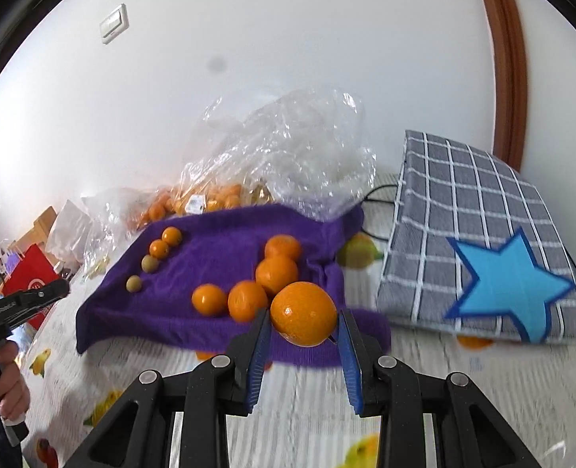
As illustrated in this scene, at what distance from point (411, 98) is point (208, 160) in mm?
423

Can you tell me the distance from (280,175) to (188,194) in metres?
0.224

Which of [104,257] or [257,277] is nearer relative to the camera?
[257,277]

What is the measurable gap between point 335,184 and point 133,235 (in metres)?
0.418

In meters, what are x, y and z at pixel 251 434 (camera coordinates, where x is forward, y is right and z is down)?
(0.135, -0.030, 0.148)

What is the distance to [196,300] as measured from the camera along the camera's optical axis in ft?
0.764

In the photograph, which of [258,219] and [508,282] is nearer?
[508,282]

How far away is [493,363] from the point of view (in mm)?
124

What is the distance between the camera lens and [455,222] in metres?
0.242

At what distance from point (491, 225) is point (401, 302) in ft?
0.555

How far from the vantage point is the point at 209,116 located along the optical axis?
350mm

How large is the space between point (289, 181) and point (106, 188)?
0.631 meters

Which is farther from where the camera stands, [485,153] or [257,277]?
[485,153]

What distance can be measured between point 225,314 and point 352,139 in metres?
0.249

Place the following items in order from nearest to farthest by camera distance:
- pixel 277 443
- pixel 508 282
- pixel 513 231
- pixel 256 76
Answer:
pixel 277 443
pixel 508 282
pixel 513 231
pixel 256 76

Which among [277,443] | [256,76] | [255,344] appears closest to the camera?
[255,344]

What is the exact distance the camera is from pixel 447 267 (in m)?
0.203

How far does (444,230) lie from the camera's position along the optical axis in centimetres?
24.1

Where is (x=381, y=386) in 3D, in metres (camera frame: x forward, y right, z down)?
(0.065, 0.030, 0.050)

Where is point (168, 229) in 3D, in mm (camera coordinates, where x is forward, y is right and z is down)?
(371, -198, -11)

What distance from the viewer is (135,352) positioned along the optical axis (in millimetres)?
217

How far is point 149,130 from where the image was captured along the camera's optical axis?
0.485 m

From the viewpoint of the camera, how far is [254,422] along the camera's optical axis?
0.144 m
